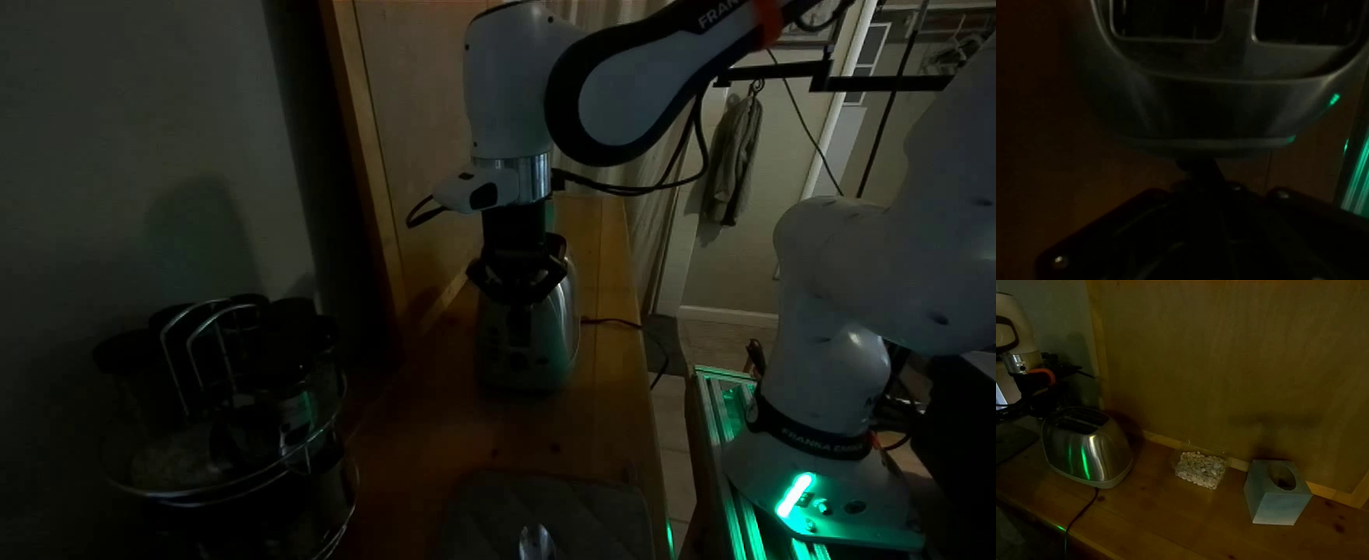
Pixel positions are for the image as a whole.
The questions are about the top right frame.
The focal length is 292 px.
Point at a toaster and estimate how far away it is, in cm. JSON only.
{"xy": [1233, 106], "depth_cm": 11.0}
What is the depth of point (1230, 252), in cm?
8.2
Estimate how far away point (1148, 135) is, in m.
0.124
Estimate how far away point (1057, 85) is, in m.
0.273
